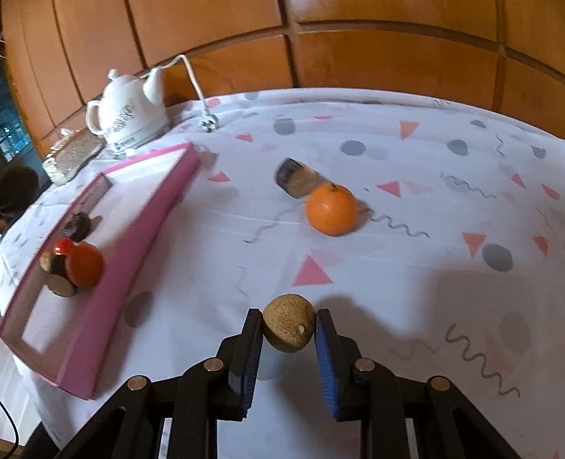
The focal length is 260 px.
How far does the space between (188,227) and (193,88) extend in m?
0.449

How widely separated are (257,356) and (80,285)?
0.601 ft

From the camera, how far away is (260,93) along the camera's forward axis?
17.06 inches

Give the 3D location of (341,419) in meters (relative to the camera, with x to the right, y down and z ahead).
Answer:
(0.018, 0.058, 0.061)

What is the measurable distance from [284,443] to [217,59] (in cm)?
59.8

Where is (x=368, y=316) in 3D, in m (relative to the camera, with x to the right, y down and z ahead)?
(0.052, 0.051, 0.141)

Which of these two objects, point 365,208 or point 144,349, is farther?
point 365,208

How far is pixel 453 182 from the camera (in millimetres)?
224

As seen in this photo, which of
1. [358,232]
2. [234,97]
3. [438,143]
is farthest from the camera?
[234,97]

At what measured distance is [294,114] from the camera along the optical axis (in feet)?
1.267

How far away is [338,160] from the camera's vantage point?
0.277 metres

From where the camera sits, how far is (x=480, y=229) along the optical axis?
17.3 centimetres

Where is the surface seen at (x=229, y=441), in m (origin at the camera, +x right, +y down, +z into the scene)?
(-0.028, 0.107, 0.094)

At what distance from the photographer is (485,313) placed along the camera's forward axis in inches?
4.76

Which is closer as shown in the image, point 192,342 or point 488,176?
point 192,342

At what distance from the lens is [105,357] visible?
134mm

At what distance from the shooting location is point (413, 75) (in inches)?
13.58

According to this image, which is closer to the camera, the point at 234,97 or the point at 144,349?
the point at 144,349

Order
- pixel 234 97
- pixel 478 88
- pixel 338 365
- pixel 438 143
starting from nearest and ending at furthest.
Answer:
pixel 338 365
pixel 438 143
pixel 478 88
pixel 234 97

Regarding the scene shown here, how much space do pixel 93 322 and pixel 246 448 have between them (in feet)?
0.419

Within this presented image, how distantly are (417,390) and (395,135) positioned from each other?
0.299 metres

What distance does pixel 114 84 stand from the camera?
1.252ft

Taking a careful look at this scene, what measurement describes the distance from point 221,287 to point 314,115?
31.5 centimetres
